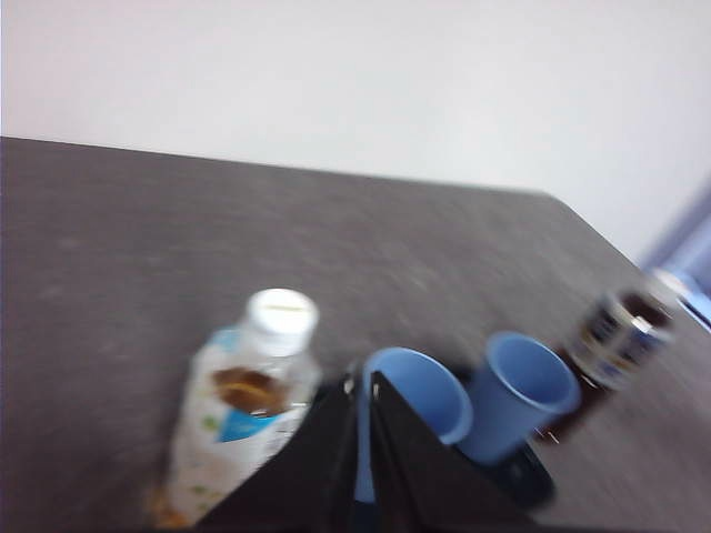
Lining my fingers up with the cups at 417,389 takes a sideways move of 42 millimetres to the right.
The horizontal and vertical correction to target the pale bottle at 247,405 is 56 millimetres to the left and 74 millimetres down.
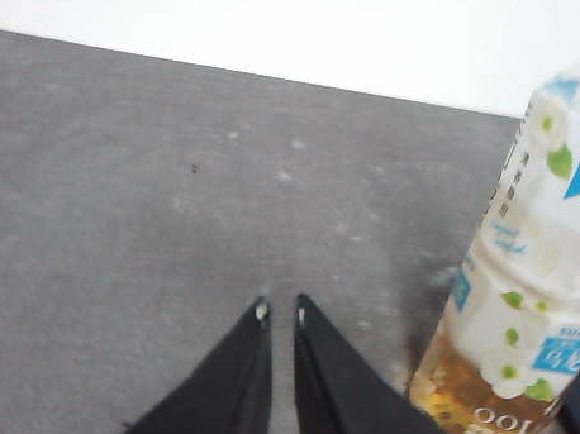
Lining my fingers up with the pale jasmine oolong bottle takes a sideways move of 101 millimetres to the right.
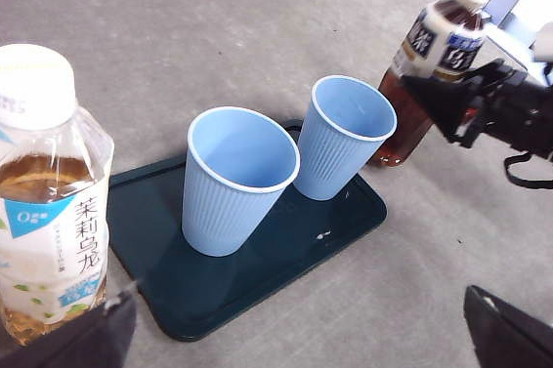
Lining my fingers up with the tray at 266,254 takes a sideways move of 32 millimetres to the left.
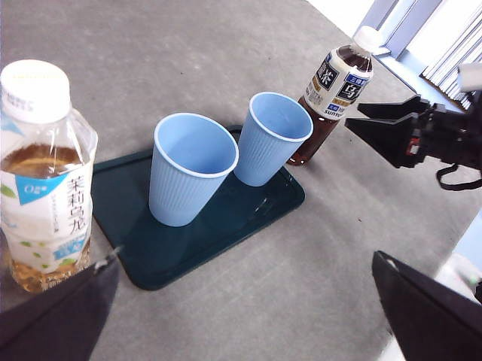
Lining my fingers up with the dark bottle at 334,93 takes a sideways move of 109 millimetres to the right.
